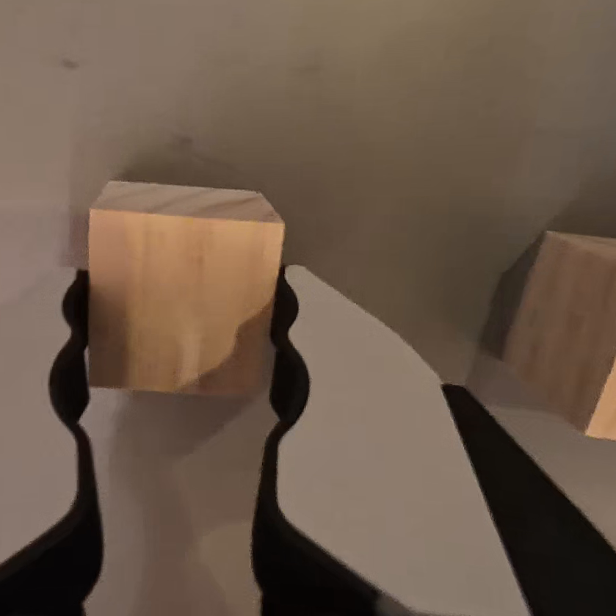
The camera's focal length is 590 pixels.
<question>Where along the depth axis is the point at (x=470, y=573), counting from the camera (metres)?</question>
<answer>0.071</answer>
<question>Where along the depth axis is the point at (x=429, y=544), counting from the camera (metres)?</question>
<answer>0.073</answer>
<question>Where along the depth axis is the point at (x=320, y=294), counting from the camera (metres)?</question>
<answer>0.117</answer>
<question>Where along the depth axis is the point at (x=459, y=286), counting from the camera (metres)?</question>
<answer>0.173</answer>
